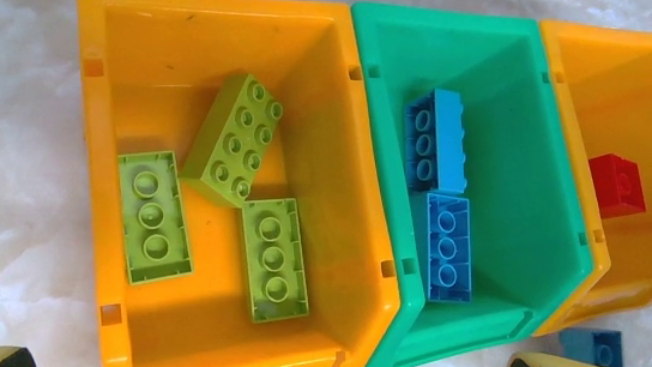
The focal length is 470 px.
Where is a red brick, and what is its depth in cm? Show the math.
Location: (617, 184)
Opposite edges: (611, 154), (623, 215)
Apparent size = sqrt((623 - 611)^2 + (215 - 154)^2) = 62 px
Actual size ≈ 3.9 cm
Depth = focal length * actual size / apparent size = 470 * 3.9 / 62 = 29.6 cm
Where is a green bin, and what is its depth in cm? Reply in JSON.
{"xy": [560, 210], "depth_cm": 24.7}
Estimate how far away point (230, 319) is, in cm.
25.1
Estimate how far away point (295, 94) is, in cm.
25.3
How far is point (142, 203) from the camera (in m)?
0.237
